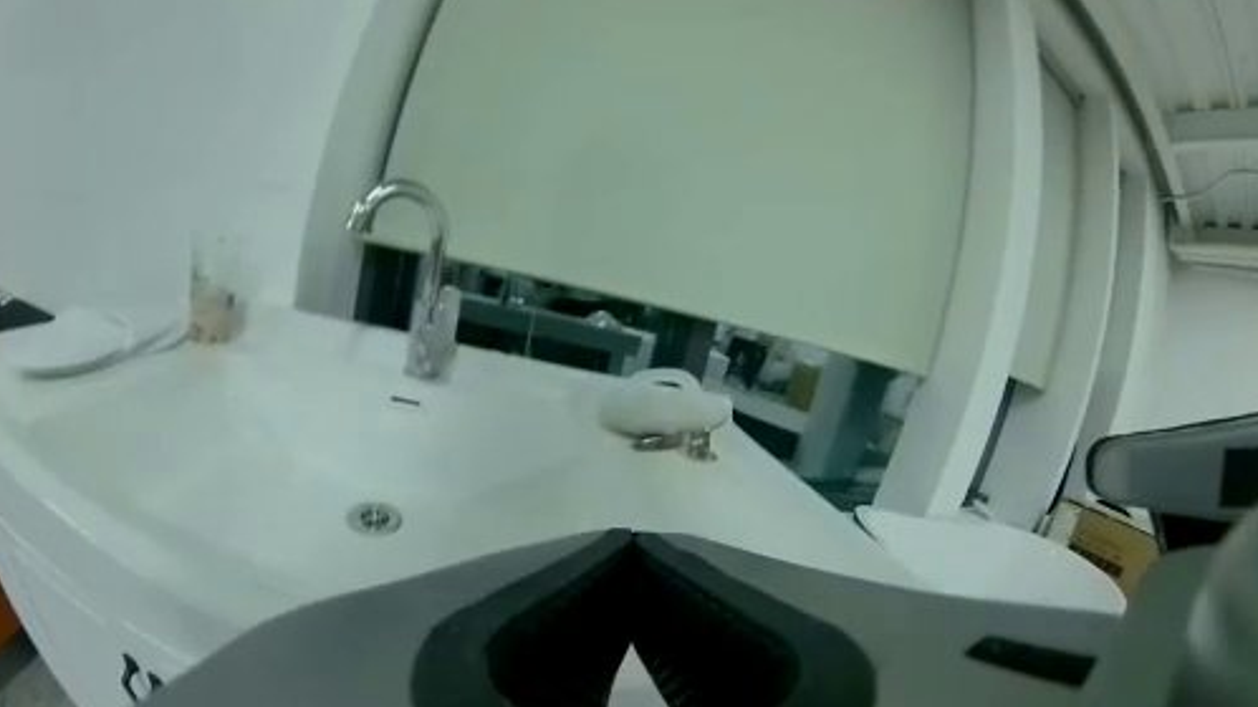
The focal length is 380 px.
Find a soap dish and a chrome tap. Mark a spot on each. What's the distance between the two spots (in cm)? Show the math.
Soap dish: at (660, 412), depth ≈ 52.0 cm
Chrome tap: at (433, 332), depth ≈ 47.1 cm
Difference in the image plane ≈ 32.3 cm
Depth difference = 52.0 − 47.1 = 4.9 cm
Distance = √(difference in the image plane² + depth difference²) = √(32.3² + 4.9²) = 32.7 cm
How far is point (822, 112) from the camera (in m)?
0.80
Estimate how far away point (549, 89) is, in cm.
69.5
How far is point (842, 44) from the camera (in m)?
0.77
